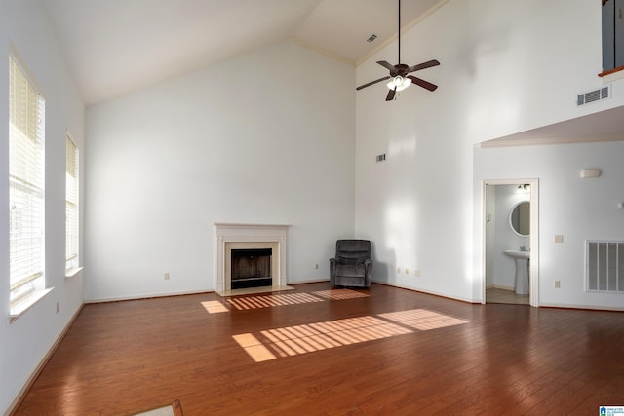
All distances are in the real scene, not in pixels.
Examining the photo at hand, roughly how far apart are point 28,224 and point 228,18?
11.4 ft

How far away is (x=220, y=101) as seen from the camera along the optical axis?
6.24m

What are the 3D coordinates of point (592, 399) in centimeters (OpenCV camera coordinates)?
(203, 139, 246)

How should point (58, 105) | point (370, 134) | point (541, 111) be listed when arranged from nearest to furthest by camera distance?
point (58, 105), point (541, 111), point (370, 134)

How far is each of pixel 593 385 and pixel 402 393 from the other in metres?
1.55

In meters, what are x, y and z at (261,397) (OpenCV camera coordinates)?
(-0.37, 1.38, 2.48)

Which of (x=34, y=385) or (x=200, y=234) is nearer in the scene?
(x=34, y=385)

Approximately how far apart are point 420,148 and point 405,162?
0.43 m

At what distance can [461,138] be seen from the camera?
5.62m

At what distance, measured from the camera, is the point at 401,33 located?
6.69 metres

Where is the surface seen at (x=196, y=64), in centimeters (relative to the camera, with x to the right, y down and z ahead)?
(-196, -243, 575)

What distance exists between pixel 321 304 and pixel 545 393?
322cm

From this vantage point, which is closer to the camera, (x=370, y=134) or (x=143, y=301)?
(x=143, y=301)

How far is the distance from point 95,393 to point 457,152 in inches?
222

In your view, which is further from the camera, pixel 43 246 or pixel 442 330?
pixel 442 330

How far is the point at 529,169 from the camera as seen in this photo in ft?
17.2

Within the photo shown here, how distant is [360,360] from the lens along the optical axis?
313cm

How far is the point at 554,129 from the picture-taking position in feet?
14.8

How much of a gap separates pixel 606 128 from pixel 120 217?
7.04 metres

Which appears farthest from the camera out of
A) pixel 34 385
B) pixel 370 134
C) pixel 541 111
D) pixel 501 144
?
pixel 370 134

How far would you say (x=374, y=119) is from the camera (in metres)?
7.35

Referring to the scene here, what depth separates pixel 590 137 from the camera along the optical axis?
16.1 ft

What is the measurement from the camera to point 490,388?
2621 millimetres
